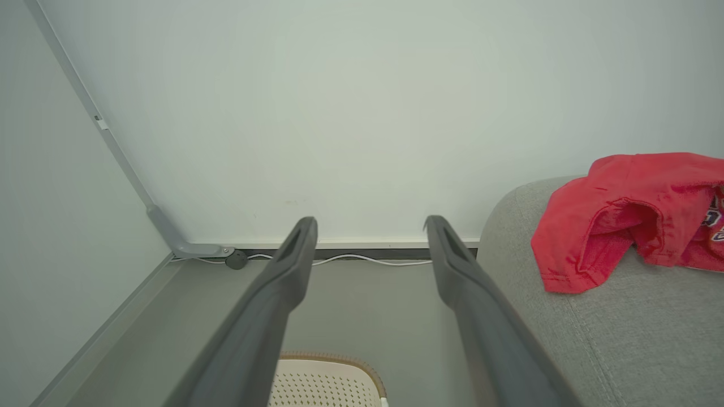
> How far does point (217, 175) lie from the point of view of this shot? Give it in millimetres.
Roughly 670 millimeters.
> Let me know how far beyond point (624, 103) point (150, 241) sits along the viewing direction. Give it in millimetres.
Roughly 261 millimeters.
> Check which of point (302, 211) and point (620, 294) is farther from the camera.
Point (302, 211).
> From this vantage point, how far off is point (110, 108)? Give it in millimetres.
Roughly 605 millimeters.
